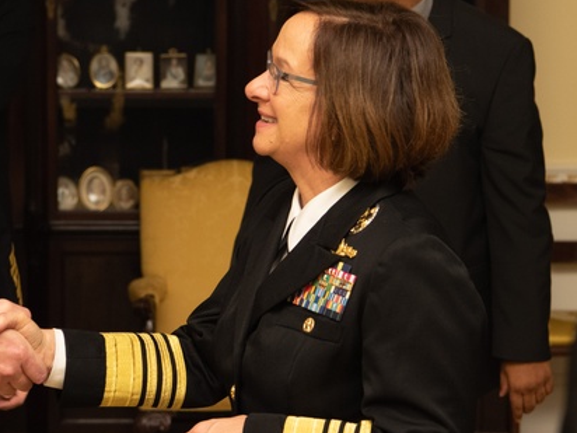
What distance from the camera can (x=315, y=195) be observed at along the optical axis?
8.03 feet

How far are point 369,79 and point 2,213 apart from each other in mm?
1723

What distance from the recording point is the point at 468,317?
2263 mm

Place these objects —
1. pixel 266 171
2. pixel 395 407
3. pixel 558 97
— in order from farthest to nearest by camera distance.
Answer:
pixel 558 97 → pixel 266 171 → pixel 395 407

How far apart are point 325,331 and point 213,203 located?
3289 mm

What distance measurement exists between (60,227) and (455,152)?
242 cm

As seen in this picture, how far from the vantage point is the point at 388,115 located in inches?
93.6

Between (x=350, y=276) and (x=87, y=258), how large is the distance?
3.59 m

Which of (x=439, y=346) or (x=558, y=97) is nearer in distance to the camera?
(x=439, y=346)

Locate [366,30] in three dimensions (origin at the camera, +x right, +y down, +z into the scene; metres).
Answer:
(0.12, -0.29, 2.42)

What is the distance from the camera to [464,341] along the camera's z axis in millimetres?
2249

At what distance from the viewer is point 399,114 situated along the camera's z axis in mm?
2384

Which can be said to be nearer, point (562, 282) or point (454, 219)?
point (454, 219)

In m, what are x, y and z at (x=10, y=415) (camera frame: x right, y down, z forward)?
(-1.06, 0.76, 5.84)

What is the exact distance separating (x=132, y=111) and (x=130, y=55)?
22cm

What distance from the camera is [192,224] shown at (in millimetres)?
5552

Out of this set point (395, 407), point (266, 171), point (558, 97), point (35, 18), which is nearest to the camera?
point (395, 407)

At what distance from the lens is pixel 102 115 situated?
585 cm

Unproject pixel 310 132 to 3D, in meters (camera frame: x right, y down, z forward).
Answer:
(0.03, -0.13, 2.39)

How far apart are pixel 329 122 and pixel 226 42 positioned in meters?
3.38

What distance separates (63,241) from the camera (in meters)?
5.76

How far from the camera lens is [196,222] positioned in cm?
555
